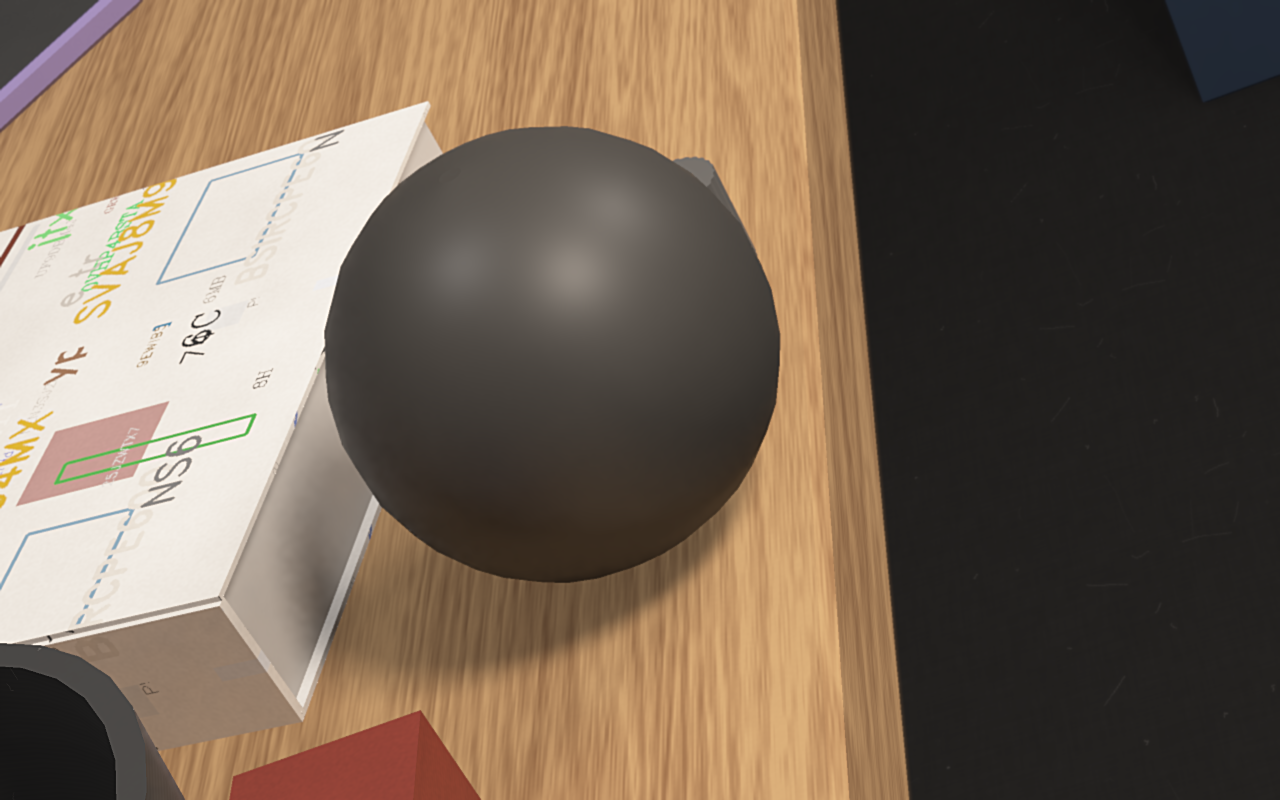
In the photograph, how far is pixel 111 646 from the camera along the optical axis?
391 millimetres

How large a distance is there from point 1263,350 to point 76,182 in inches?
52.80

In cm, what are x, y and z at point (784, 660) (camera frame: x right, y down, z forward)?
(2.0, 3.6, 35.7)

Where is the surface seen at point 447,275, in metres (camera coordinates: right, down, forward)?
(-0.026, -0.017, 0.350)

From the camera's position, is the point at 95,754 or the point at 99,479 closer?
the point at 95,754

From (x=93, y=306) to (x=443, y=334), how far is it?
5.77 inches

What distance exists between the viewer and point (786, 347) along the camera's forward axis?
0.416 metres

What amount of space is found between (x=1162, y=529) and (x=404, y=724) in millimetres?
1427

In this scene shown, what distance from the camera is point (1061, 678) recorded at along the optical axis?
1.644 meters

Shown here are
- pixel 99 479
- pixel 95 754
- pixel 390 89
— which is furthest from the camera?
pixel 390 89

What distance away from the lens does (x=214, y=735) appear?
1.313 ft

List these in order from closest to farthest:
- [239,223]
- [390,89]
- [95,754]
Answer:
[95,754]
[239,223]
[390,89]

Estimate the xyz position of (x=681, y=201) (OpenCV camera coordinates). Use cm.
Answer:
(0.6, -2.8, 36.1)

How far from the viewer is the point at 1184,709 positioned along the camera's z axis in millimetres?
1578

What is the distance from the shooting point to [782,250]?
0.440 m

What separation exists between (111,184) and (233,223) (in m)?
0.116

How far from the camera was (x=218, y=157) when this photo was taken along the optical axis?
56.9 centimetres

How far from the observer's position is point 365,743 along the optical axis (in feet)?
1.102

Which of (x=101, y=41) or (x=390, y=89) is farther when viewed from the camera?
(x=101, y=41)

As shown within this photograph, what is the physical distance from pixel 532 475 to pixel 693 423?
23mm

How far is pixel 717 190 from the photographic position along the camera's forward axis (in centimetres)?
43.1

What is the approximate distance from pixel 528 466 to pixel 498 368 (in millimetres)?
14

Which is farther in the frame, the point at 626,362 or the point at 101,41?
the point at 101,41
